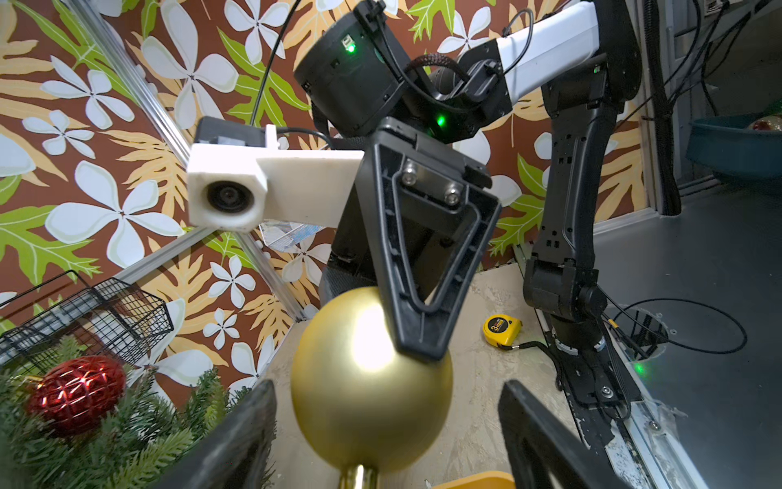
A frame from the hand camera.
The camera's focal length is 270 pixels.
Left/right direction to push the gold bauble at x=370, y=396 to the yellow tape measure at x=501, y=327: right.
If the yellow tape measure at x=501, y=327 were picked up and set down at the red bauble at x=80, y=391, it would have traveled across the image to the left.
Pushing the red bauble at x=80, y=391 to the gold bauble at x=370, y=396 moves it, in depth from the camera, closer
